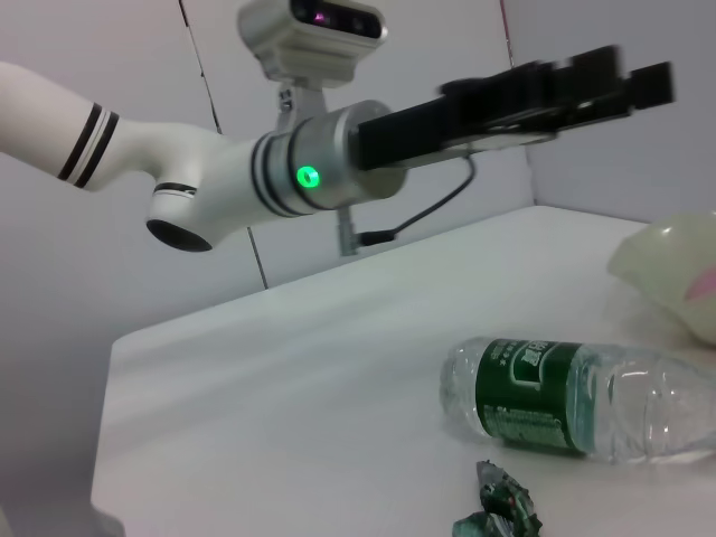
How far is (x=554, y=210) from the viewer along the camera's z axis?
91.2 cm

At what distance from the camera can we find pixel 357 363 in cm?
58.1

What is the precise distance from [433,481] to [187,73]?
1.957 feet

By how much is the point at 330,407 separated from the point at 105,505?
165 millimetres

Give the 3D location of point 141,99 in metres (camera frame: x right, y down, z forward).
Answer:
(-0.261, -0.200, 0.795)

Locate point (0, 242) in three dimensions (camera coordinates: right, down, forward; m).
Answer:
(-0.419, -0.033, 0.786)

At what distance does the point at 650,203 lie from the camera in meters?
0.744

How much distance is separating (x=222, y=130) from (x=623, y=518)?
0.653 metres

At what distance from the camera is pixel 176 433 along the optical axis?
53.3 centimetres

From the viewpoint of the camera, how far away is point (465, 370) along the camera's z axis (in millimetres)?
401

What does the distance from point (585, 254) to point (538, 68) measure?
44.9 centimetres

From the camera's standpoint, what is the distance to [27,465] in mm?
855

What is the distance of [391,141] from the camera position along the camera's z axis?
356 mm

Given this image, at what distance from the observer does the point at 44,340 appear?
825 mm

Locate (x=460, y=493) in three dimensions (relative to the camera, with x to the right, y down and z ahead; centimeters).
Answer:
(5.2, 12.3, 37.5)

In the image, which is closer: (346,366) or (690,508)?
(690,508)

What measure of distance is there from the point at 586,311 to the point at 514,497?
29.9 centimetres

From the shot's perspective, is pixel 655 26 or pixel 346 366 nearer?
pixel 346 366

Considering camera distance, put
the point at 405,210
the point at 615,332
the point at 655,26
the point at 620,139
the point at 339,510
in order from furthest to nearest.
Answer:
the point at 405,210, the point at 620,139, the point at 655,26, the point at 615,332, the point at 339,510

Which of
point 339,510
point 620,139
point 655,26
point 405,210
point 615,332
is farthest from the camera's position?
point 405,210

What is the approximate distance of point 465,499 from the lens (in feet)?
1.212

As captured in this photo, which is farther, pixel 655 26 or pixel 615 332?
pixel 655 26

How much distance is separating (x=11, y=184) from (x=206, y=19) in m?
0.291
